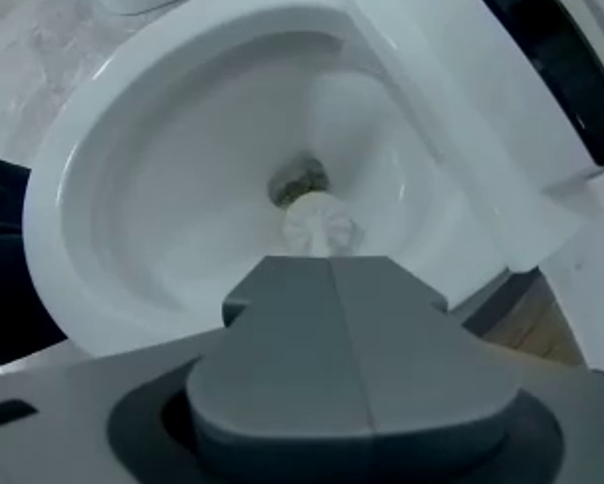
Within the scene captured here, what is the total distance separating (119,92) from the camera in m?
0.234

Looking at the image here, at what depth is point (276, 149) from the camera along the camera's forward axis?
0.438 metres

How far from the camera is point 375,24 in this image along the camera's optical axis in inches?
8.67

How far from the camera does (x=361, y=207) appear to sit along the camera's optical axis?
40.3cm

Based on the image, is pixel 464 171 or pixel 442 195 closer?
pixel 464 171

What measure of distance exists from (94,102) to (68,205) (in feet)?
0.312

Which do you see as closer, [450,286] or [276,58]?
[450,286]

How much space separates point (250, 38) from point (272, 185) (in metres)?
0.234

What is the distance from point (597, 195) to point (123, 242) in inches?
18.08

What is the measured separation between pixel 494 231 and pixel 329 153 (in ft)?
0.884

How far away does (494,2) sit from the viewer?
149 mm

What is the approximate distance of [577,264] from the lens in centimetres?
47.1

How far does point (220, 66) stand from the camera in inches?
11.95

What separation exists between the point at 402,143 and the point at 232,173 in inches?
9.57

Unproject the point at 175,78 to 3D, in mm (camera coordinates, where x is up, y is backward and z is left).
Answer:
(156, -262, 131)

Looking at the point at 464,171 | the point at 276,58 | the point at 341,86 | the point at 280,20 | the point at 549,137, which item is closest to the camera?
the point at 549,137

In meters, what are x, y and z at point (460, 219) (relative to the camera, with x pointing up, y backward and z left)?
(0.017, -0.252, -0.145)

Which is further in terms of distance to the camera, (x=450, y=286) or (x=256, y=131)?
(x=256, y=131)

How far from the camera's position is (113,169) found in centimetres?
28.6

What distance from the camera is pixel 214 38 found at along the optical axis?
25.2cm

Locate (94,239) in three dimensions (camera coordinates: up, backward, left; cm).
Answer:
(-0.4, -27.3, 20.4)

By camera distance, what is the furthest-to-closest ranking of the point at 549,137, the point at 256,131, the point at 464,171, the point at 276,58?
1. the point at 256,131
2. the point at 276,58
3. the point at 464,171
4. the point at 549,137

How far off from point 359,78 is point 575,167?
0.282 metres
